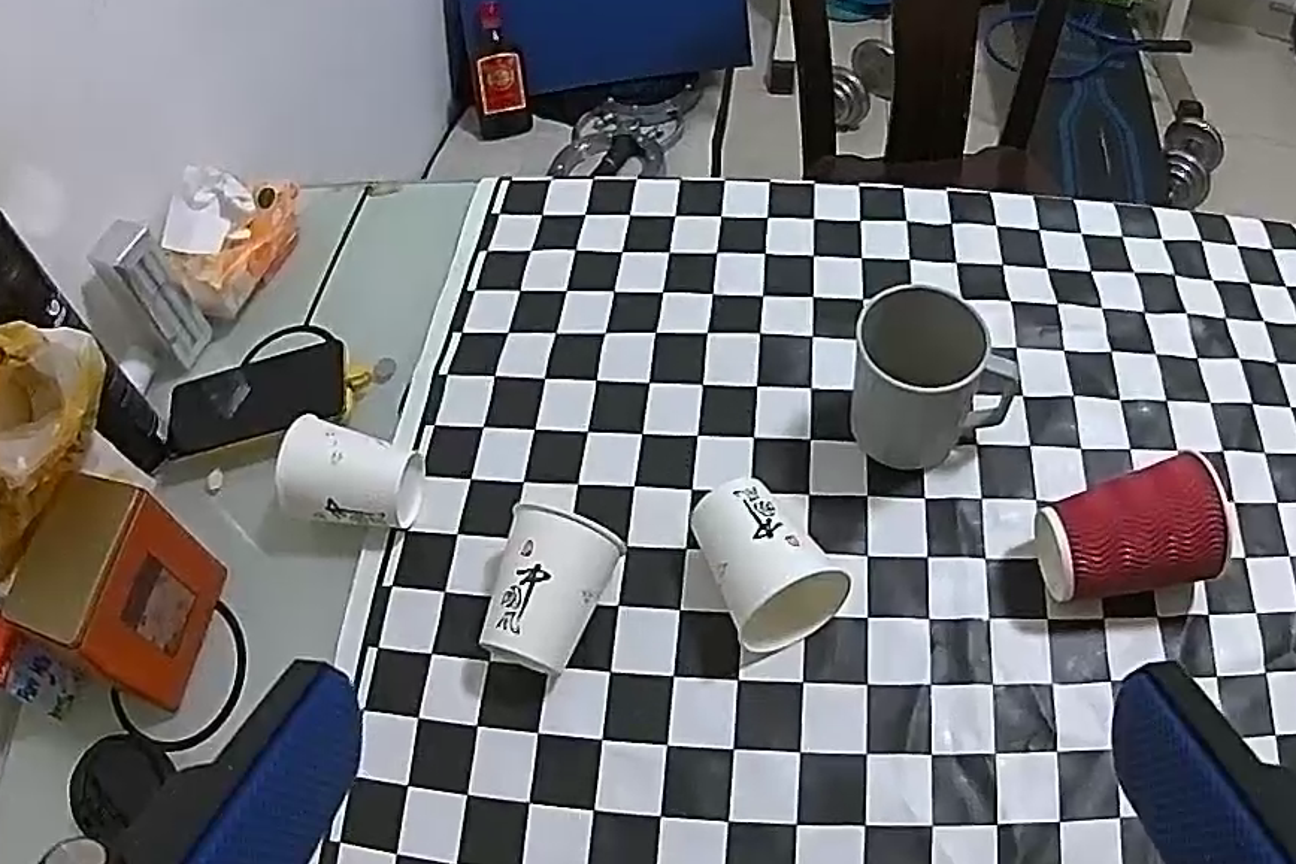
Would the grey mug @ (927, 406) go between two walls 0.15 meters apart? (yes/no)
yes
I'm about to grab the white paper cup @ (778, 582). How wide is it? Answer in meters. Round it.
roughly 0.06 meters
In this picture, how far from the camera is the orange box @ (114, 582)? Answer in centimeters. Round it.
roughly 46 centimeters
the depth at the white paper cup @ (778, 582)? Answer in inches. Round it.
roughly 20 inches
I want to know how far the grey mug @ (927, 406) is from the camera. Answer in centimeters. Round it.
roughly 55 centimeters
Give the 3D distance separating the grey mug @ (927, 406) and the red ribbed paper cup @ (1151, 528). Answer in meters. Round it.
roughly 0.16 meters
